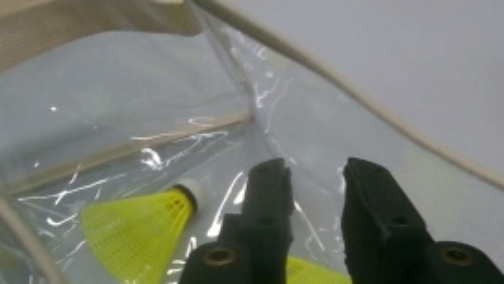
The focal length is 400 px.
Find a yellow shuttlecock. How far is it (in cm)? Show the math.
Pixel: (132, 227)
Opposite edges: (139, 198), (161, 282)
Span in the image = √((161 − 139)² + (282 − 198)²) = 87 px
Physical span ≈ 6.3 cm
Depth = focal length × physical span / span in the image = 400 × 6.3 / 87 = 29.0 cm
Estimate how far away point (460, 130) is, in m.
0.438
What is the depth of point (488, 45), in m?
0.526
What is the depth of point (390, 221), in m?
0.078
